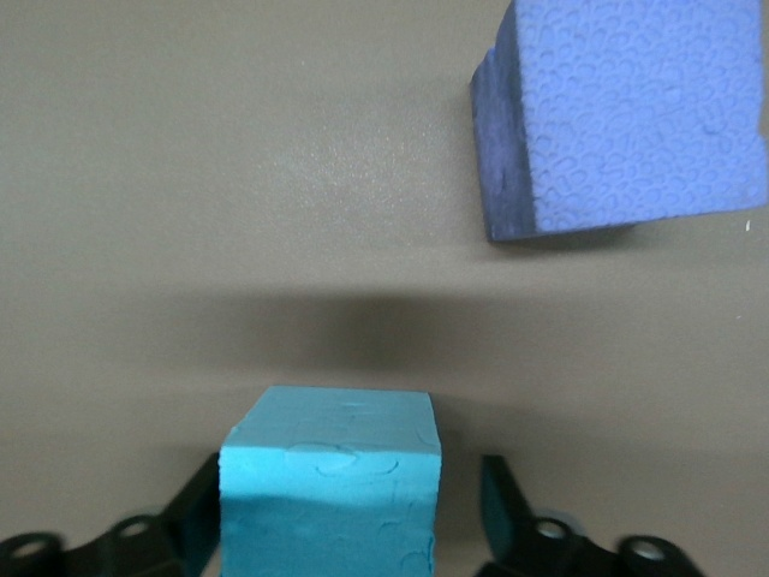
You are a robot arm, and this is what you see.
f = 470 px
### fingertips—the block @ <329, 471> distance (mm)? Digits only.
44

